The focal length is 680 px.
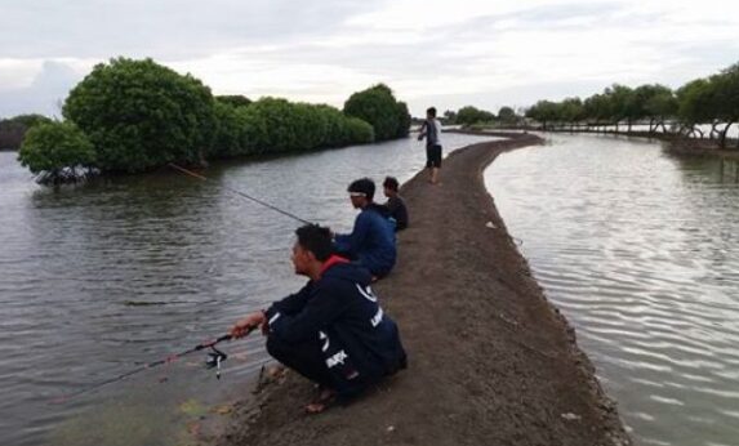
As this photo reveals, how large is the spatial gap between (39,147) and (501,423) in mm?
42476

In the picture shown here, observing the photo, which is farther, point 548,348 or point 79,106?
point 79,106

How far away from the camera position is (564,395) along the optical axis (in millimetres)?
7073

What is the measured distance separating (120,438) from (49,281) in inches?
355

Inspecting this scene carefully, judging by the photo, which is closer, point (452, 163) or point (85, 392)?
point (85, 392)

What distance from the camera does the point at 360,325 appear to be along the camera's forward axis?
589cm

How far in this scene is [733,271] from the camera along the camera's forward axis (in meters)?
14.1

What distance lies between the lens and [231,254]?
17.6m

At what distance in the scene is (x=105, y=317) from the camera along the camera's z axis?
39.3 ft

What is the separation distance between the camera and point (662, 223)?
20573 millimetres

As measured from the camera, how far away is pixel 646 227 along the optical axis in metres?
19.9

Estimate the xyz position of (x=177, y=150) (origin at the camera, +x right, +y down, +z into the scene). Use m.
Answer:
(-14.77, -5.60, 52.57)

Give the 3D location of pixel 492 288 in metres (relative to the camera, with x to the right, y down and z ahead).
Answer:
(1.97, 1.05, 11.02)

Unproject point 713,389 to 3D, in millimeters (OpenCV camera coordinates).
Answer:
(4113, 1995, 8195)

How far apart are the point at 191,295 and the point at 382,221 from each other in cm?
505

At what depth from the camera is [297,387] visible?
7.34 metres

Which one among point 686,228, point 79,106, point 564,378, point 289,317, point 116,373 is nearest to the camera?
point 289,317

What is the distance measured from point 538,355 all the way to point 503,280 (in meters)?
3.80

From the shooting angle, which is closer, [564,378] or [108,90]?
[564,378]

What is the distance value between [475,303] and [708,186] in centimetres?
2671

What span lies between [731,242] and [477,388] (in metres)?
13.4

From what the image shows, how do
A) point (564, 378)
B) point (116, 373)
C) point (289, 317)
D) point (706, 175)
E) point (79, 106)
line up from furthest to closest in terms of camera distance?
1. point (79, 106)
2. point (706, 175)
3. point (116, 373)
4. point (564, 378)
5. point (289, 317)

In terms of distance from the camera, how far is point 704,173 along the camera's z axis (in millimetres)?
39503
